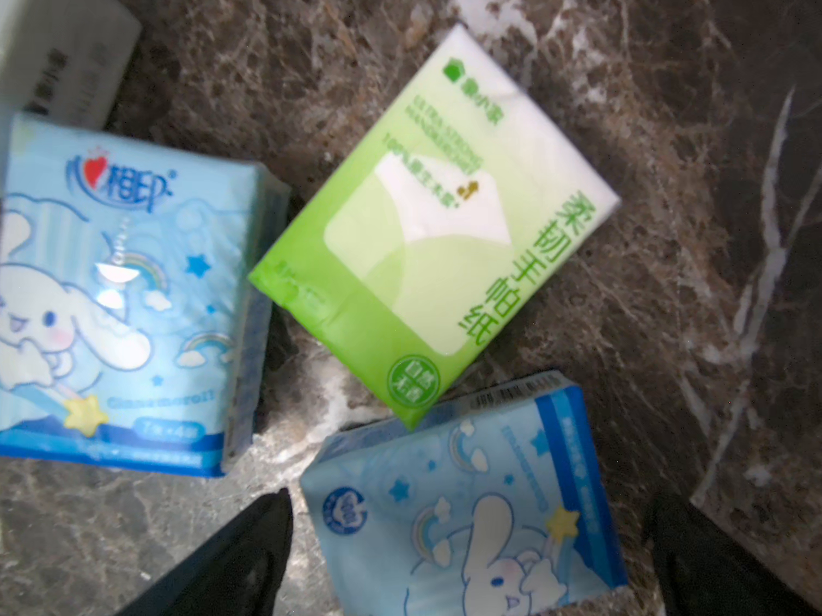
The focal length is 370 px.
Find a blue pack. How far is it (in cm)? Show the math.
Location: (468, 506)
Edges: (322, 553), (600, 476)
Apparent size = sqrt((600 - 322)^2 + (553 - 476)^2) = 288 px
Actual size: about 7.1 cm
Depth = focal length * actual size / apparent size = 370 * 7.1 / 288 = 9.1 cm
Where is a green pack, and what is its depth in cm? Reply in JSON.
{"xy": [435, 228], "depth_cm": 8.2}
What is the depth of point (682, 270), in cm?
11.5
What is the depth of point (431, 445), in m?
0.090
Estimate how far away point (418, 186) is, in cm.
8.1
